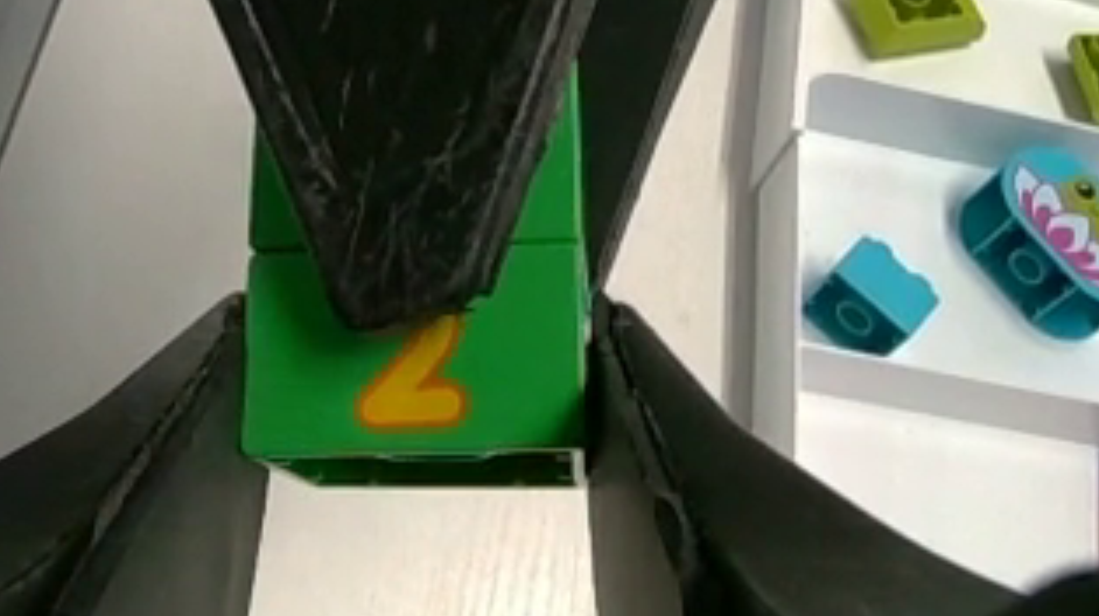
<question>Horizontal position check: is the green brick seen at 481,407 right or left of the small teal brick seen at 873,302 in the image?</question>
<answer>left</answer>
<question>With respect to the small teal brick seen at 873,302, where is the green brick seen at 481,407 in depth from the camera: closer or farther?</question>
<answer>closer</answer>
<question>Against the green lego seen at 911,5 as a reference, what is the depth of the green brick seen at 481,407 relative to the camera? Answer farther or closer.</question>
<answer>closer</answer>
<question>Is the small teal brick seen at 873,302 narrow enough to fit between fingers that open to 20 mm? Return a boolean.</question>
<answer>false</answer>
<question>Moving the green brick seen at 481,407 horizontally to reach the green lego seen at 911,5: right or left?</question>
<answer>right</answer>
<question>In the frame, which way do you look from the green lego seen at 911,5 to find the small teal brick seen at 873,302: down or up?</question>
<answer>down</answer>
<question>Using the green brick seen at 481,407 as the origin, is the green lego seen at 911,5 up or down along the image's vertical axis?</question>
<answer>up</answer>
